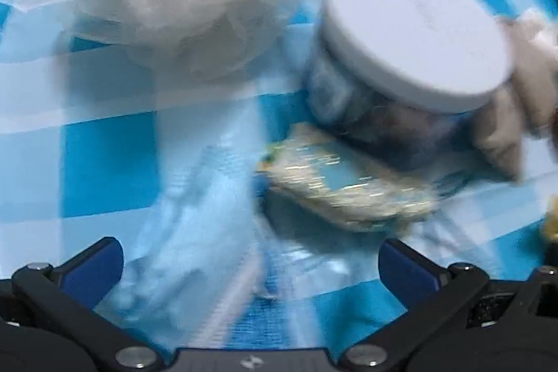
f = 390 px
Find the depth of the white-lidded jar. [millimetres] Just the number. 147
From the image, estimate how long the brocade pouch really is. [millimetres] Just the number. 75
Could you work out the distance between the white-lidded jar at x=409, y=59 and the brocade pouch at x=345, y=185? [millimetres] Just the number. 59
